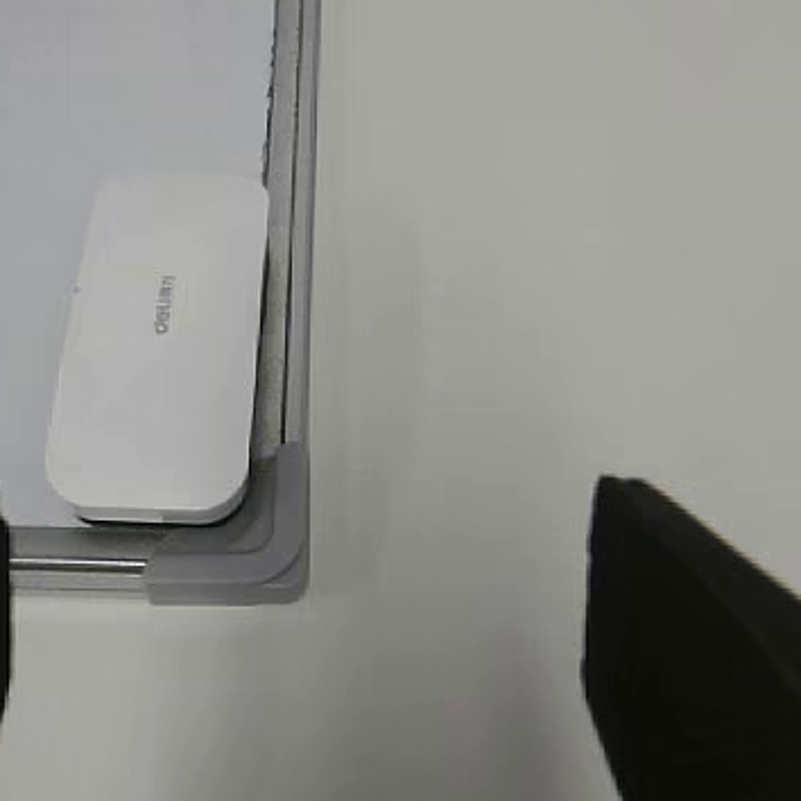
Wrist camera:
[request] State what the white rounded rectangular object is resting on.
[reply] The corner of a whiteboard
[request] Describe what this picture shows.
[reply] A white deli-branded eraser sits on the corner of a grey-framed whiteboard lying on a pale surface, with black gripper parts visible at the edges.
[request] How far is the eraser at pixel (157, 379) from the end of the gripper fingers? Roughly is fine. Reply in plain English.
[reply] 226 millimeters.
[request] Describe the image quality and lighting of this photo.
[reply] Slightly blurry, with dull, soft lighting
